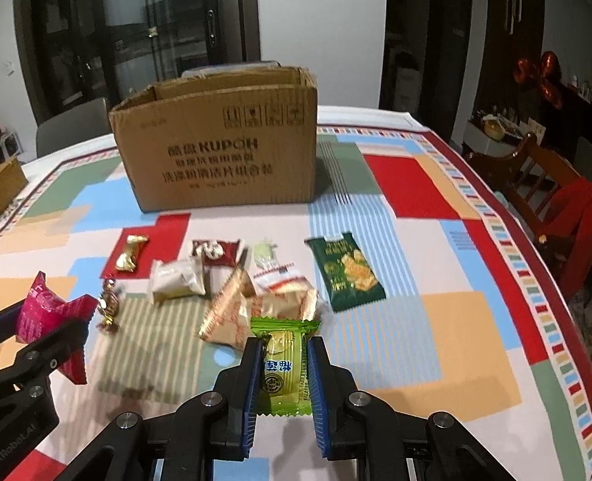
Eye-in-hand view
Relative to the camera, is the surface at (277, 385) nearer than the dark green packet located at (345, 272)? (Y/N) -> Y
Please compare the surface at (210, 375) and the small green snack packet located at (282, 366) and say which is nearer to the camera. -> The small green snack packet located at (282, 366)
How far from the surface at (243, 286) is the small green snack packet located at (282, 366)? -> 11.8 centimeters
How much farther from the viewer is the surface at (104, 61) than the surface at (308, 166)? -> 80.0 centimeters
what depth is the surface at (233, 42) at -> 116.1 centimeters
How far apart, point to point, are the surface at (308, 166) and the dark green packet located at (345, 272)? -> 12.9 centimeters
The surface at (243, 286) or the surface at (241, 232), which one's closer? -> The surface at (243, 286)
